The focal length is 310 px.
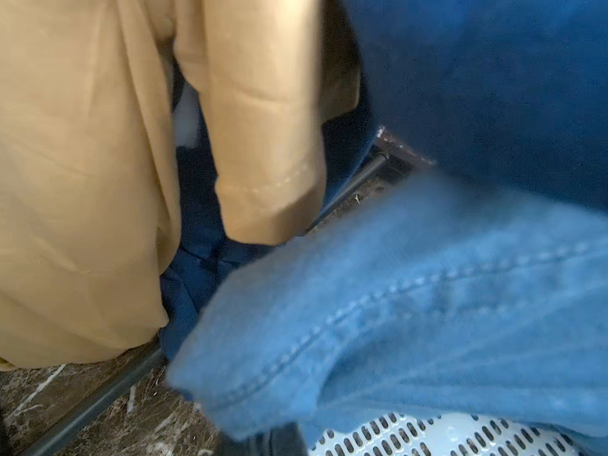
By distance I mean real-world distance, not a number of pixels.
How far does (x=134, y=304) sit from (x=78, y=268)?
0.172 ft

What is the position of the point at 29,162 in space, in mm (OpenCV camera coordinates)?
(-108, -24, 105)

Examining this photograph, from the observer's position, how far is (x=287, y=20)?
0.212 ft

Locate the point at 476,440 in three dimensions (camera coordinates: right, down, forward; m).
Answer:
(0.147, 0.173, 0.303)

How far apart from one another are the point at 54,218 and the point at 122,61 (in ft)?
0.254

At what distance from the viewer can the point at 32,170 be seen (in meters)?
0.108

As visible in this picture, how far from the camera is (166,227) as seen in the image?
18.4 centimetres

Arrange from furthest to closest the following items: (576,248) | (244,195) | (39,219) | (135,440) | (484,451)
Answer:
1. (484,451)
2. (135,440)
3. (39,219)
4. (244,195)
5. (576,248)

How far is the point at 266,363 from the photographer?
66 mm

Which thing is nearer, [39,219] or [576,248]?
[576,248]

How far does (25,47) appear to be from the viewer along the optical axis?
8.2 centimetres

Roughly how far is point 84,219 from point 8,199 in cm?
3.2

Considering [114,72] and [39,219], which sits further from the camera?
[39,219]

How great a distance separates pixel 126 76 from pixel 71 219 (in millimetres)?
70

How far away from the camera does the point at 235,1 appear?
0.063 meters

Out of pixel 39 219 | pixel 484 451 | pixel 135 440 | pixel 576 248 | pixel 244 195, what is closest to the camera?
pixel 576 248

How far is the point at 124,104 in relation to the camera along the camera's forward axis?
0.112 meters

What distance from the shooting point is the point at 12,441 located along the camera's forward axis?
256 millimetres

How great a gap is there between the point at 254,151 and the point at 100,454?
321 millimetres

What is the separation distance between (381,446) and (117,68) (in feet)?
1.077

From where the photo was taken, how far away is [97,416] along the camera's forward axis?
275 mm

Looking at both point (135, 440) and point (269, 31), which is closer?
point (269, 31)

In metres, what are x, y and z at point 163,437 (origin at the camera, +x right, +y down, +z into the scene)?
(-0.130, 0.180, 0.275)
